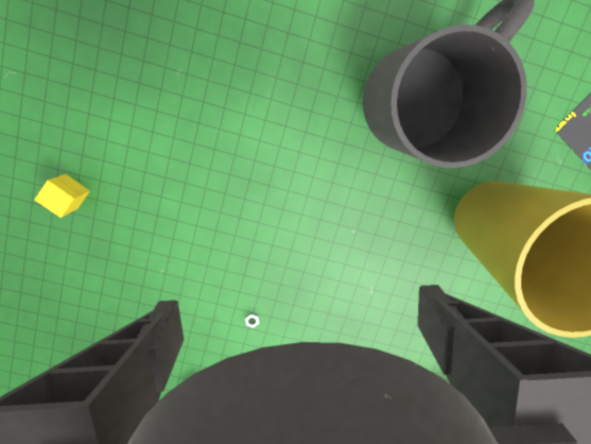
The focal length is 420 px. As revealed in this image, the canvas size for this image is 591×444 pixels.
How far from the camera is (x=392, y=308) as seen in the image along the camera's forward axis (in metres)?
0.335

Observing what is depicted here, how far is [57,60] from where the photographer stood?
27.5cm

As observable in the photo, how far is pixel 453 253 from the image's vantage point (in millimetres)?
324

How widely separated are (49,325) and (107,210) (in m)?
0.108

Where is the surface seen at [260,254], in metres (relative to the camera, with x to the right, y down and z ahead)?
(-0.027, 0.025, 0.318)

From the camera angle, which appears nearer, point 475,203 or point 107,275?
point 475,203

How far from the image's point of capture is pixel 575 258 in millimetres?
265

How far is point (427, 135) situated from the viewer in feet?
0.966

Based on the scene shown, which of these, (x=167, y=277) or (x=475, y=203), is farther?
(x=167, y=277)

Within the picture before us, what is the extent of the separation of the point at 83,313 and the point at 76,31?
20.4cm

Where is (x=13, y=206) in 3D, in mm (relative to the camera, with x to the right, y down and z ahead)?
(-203, -11, 300)

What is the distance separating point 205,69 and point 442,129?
0.168m

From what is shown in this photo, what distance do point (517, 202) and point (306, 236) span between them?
0.468ft

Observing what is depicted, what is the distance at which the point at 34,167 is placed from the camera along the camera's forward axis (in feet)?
0.962

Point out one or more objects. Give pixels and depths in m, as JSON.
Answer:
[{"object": "block", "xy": [62, 194], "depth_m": 0.273}, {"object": "cup", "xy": [563, 258], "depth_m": 0.273}, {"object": "nut", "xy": [251, 323], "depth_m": 0.331}, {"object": "mug", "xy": [452, 89], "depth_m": 0.287}]

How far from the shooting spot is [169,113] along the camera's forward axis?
28.7 cm

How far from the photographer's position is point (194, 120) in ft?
0.948

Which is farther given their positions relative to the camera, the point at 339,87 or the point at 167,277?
the point at 167,277
